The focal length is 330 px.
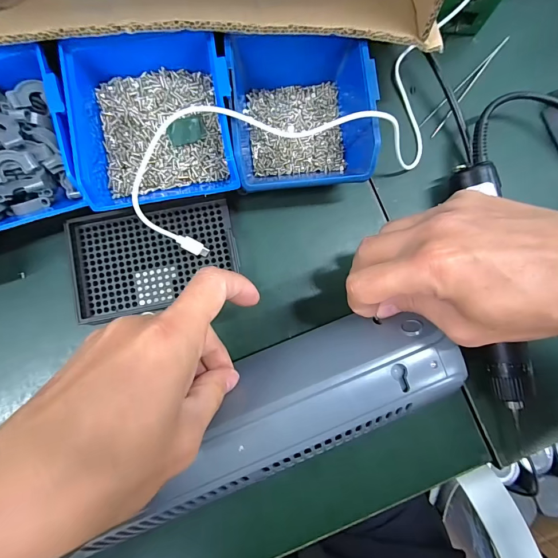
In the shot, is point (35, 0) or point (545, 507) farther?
point (545, 507)

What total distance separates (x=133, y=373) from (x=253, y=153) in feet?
0.74

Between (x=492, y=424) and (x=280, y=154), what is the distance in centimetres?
30.7

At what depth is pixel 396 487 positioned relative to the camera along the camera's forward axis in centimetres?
28.6

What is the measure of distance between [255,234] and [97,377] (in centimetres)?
19.4

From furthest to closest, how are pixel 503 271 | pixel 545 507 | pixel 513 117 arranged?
pixel 545 507
pixel 513 117
pixel 503 271

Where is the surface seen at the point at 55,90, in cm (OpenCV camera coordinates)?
(-16.6, -14.0, 24.7)

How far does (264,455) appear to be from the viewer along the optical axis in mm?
207

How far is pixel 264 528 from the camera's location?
0.920 ft

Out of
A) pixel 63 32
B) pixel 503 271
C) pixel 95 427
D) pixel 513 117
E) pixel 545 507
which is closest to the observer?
pixel 95 427

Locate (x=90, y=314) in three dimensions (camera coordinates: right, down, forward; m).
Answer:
(-0.157, 0.030, 0.278)

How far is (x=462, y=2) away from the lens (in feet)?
0.99

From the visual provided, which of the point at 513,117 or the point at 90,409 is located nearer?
the point at 90,409

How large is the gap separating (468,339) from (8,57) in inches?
15.28

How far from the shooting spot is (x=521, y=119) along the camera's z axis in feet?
1.11

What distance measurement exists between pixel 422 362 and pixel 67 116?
30.3 cm

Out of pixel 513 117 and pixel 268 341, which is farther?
pixel 513 117

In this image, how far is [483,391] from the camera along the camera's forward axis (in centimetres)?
30.0

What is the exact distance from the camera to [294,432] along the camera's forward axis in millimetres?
209

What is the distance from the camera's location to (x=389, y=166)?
0.32 metres

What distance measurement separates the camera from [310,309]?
0.30 m

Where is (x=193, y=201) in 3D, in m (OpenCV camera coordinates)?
(-0.075, -0.068, 0.292)

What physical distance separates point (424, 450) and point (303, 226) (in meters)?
0.22
